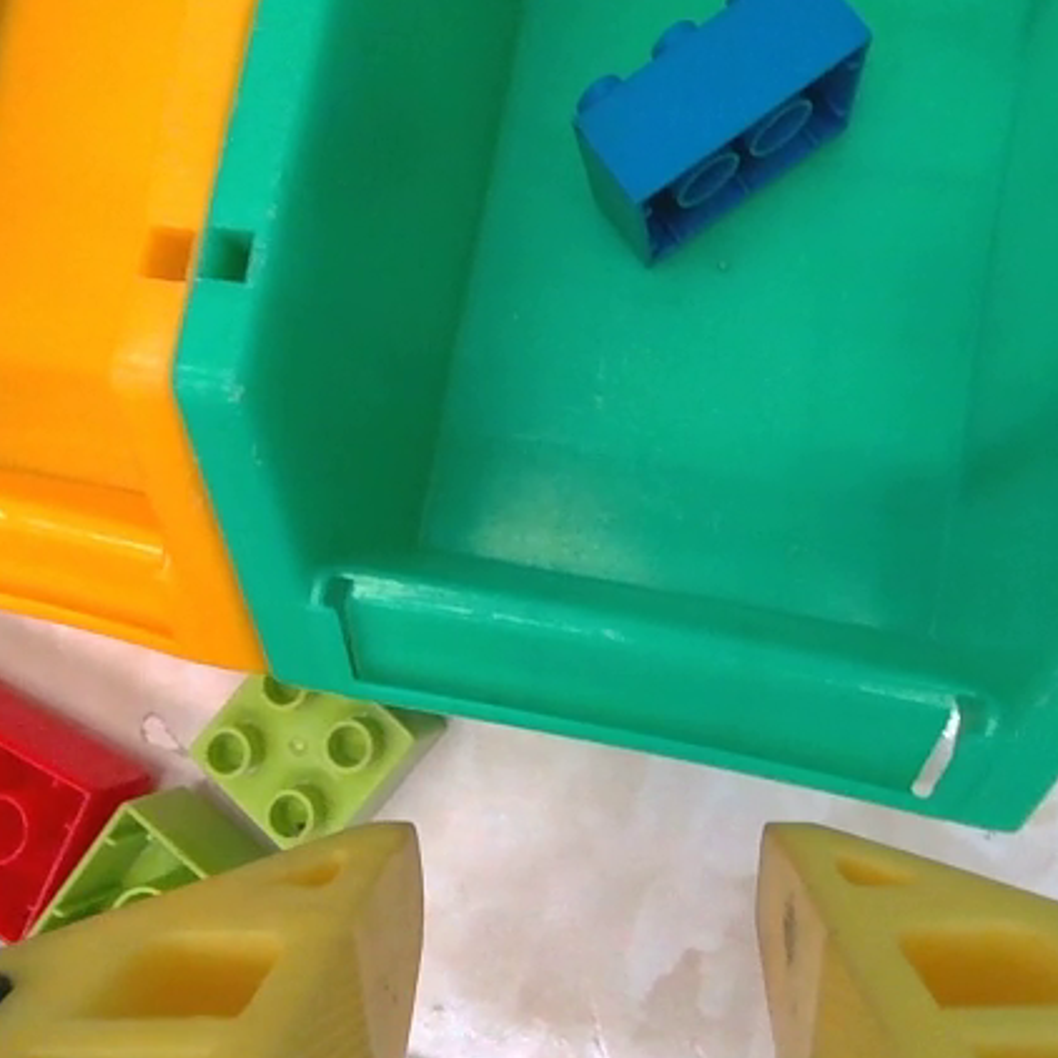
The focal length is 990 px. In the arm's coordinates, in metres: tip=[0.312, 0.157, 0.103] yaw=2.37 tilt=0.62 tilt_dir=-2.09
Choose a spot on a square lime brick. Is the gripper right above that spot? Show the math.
Square lime brick: pixel (302, 758)
Where the gripper would land: (674, 759)
Error right in the picture ~ -0.064 m
Error up in the picture ~ 0.002 m
Picture right, in the arm's axes = (cos(yaw), sin(yaw)) = (cos(2.37), sin(2.37)) = (-0.717, 0.697)
Picture up, in the arm's axes = (-sin(yaw), cos(yaw)) = (-0.697, -0.717)
Move = error right * picture right + error up * picture up = -0.064 * (-0.717, 0.697) + 0.002 * (-0.697, -0.717) = (0.044, -0.046) m
Goal = tip + move = (0.312, 0.157) + (0.044, -0.046) = (0.356, 0.111) m
Distance to move = sqrt(0.044**2 + (-0.046)**2) = 0.064 m
Lined up (within 0.02 m)? 0.064 >= 0.02, so no
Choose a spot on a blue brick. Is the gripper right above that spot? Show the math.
Blue brick: pixel (743, 94)
Where the gripper would land: (674, 759)
Error right in the picture ~ 0.017 m
Error up in the picture ~ 0.110 m
Picture right, in the arm's axes = (cos(yaw), sin(yaw)) = (cos(2.37), sin(2.37)) = (-0.717, 0.697)
Picture up, in the arm's axes = (-sin(yaw), cos(yaw)) = (-0.697, -0.717)
Move = error right * picture right + error up * picture up = 0.017 * (-0.717, 0.697) + 0.110 * (-0.697, -0.717) = (-0.089, -0.067) m
Goal = tip + move = (0.312, 0.157) + (-0.089, -0.067) = (0.223, 0.090) m
Distance to move = sqrt((-0.089)**2 + (-0.067)**2) = 0.111 m
Lined up (within 0.02 m)? 0.111 >= 0.02, so no
